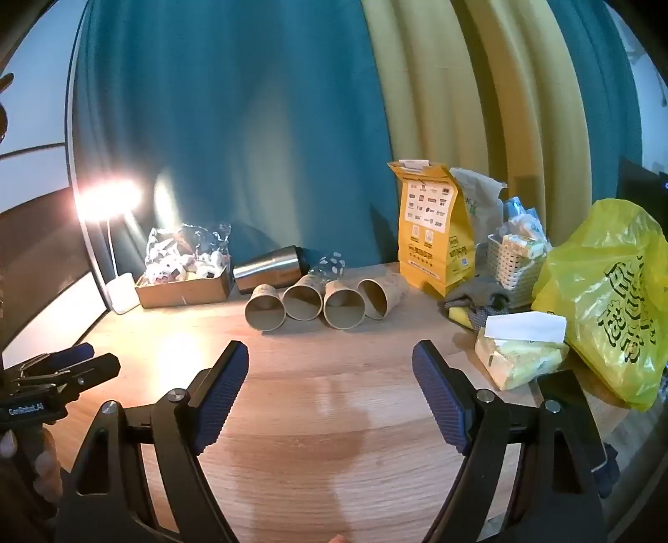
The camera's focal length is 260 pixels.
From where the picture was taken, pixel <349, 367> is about 357 mm away.
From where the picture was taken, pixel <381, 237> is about 651 mm away.
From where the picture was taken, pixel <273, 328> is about 456 mm away.
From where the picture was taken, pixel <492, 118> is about 477 mm away.
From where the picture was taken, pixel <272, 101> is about 477 mm away.
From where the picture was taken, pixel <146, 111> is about 424 mm away.
